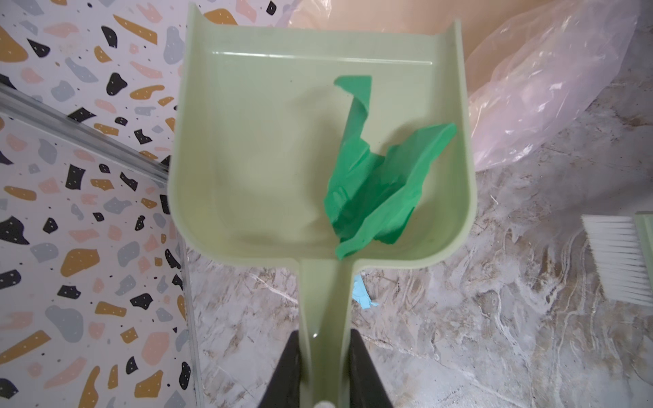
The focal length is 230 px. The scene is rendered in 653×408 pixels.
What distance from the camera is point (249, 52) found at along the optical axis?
0.116 m

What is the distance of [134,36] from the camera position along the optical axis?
1.273 feet

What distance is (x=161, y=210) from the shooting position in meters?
0.611

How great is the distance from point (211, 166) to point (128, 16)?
1.491ft

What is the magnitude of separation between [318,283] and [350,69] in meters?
0.101

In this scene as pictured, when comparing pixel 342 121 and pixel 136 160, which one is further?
pixel 136 160

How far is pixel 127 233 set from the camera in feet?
1.659

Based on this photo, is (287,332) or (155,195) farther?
(155,195)

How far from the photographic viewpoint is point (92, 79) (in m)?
0.416

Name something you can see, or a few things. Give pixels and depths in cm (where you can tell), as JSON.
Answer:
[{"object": "pale green dustpan", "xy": [269, 148], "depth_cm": 11.2}, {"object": "crumpled green paper scrap", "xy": [371, 190]}]

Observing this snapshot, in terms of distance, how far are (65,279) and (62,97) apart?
0.310 meters

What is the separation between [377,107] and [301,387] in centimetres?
11.5

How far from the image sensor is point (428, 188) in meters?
0.113

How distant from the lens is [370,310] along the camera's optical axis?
39.2cm

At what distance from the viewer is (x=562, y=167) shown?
356 millimetres

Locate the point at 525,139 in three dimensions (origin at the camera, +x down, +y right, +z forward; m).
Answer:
(-0.057, 0.160, 0.181)

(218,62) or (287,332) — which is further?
(287,332)

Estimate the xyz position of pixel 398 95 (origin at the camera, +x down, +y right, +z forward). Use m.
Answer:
(-0.057, 0.039, 0.117)
